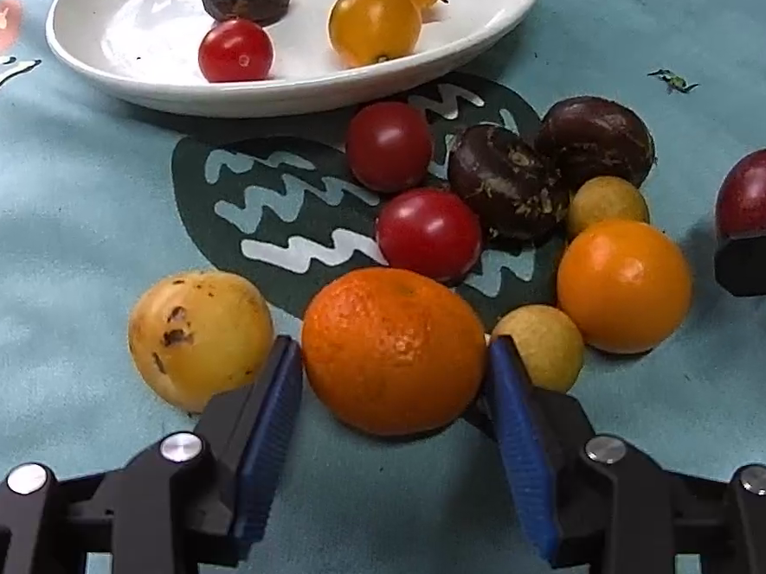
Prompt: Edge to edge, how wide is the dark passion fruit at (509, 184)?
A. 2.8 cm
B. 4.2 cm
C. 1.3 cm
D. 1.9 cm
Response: B

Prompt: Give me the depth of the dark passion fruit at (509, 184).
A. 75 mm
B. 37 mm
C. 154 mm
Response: C

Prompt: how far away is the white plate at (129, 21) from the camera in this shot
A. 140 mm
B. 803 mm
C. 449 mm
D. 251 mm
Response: D

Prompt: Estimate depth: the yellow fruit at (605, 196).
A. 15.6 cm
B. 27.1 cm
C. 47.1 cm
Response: A

